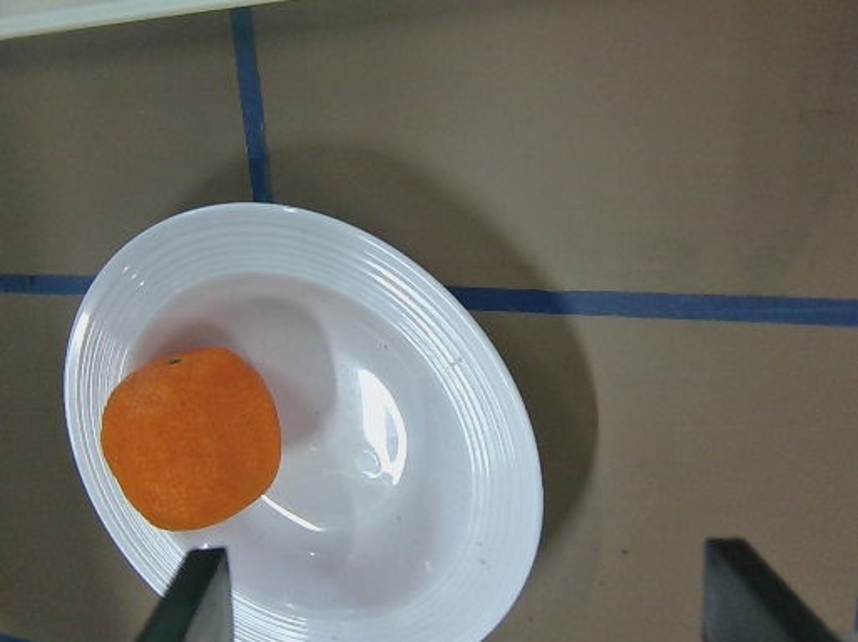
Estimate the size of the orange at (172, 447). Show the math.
True size ≈ 6.8 cm
Edges: (116, 476), (272, 398)
Size in the image = sqrt((272 - 116)^2 + (476 - 398)^2) = 174 px
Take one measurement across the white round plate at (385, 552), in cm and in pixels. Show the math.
True size ≈ 21.9 cm
Edges: (90, 285), (515, 594)
Size in the image = sqrt((515 - 90)^2 + (594 - 285)^2) = 525 px
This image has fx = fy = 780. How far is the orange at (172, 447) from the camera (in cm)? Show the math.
Depth = focal length * true size / size in the image = 780 * 6.8 / 174 = 30.5 cm
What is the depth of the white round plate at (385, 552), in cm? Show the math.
Depth = focal length * true size / size in the image = 780 * 21.9 / 525 = 32.5 cm
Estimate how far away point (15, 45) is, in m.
0.352
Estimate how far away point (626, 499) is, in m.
0.318
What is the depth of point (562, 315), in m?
0.304
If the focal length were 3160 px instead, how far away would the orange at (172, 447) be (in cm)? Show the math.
Depth = focal length * true size / size in the image = 3160 * 6.8 / 174 = 123.5 cm
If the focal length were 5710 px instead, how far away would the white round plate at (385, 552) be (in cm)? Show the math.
Depth = focal length * true size / size in the image = 5710 * 21.9 / 525 = 238.2 cm
